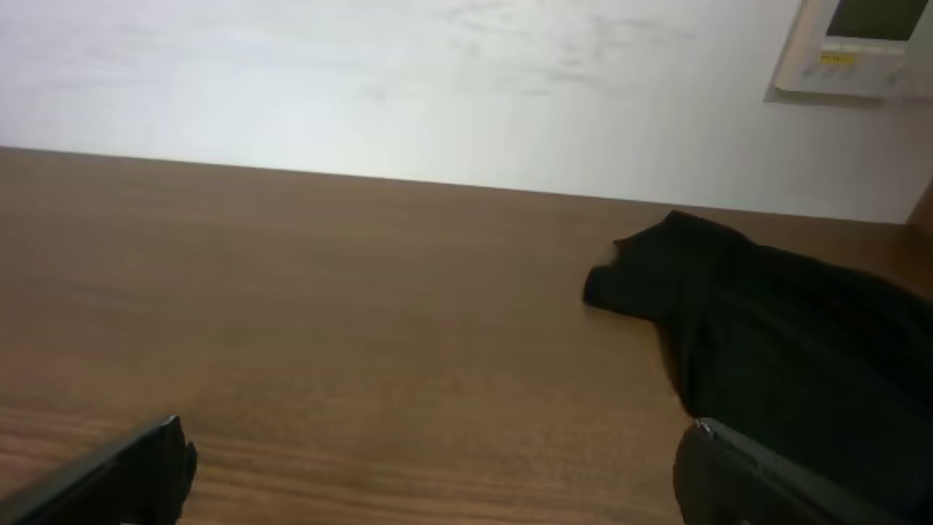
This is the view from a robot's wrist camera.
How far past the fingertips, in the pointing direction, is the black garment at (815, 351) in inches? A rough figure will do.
10 inches

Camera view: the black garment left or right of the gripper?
right

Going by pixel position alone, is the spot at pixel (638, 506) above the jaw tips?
no

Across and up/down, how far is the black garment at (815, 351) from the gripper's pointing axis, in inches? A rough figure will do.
right 11 inches, then down 6 inches

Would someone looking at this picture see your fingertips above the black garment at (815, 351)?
no

